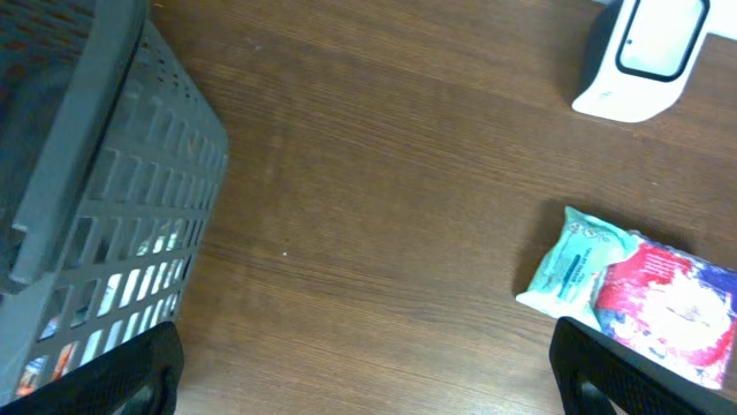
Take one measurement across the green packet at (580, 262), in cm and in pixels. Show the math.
Physical size ≈ 11.7 cm
Endpoints: (555, 317), (601, 220)
Size in the image = √((601 − 555)² + (317 − 220)²) = 107 px
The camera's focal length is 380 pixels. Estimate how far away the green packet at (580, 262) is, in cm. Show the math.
Depth = focal length × physical size ÷ size in the image = 380 × 11.7 ÷ 107 = 41.6 cm
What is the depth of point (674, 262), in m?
0.378
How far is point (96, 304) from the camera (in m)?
0.209
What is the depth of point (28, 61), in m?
0.378
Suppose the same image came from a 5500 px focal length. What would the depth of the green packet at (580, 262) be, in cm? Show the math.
Depth = focal length × physical size ÷ size in the image = 5500 × 11.7 ÷ 107 = 601.4 cm
